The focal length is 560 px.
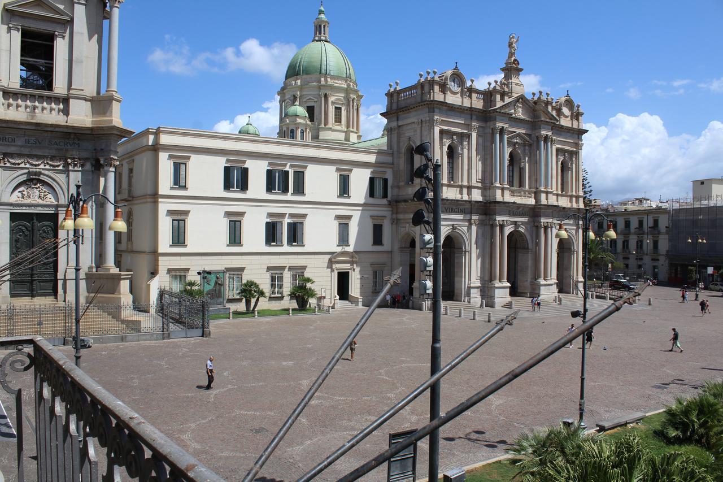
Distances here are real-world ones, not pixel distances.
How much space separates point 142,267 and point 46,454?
35.8 meters

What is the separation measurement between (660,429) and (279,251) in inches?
1159

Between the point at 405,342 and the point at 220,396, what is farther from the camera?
the point at 405,342

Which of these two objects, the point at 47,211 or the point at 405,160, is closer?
the point at 47,211

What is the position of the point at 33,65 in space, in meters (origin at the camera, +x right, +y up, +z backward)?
(-14.51, 7.76, -24.66)

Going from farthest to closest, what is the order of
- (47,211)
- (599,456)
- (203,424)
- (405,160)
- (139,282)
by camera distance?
(405,160)
(139,282)
(47,211)
(203,424)
(599,456)

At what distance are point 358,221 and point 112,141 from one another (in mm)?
22478

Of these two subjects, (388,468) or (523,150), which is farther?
(523,150)

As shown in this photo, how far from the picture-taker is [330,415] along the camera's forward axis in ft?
55.9

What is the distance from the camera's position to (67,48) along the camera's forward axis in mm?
23812

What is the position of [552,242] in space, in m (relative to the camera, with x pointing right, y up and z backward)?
(17.08, -0.10, -49.88)

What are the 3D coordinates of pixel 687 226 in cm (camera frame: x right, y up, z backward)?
(4208, 182, -7212)

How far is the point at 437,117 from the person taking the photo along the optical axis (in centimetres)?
4319

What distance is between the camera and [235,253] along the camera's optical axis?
3869 cm

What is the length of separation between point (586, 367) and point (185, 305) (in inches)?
805

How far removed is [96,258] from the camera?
82.5ft

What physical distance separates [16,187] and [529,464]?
22.4m

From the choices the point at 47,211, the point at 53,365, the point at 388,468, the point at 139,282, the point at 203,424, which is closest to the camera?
the point at 53,365

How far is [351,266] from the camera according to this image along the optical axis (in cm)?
4325

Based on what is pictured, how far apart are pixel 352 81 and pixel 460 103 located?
2017cm

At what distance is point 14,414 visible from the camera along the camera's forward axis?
10648 mm

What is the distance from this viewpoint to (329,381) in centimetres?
2105

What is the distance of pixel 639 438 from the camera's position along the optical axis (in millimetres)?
11047
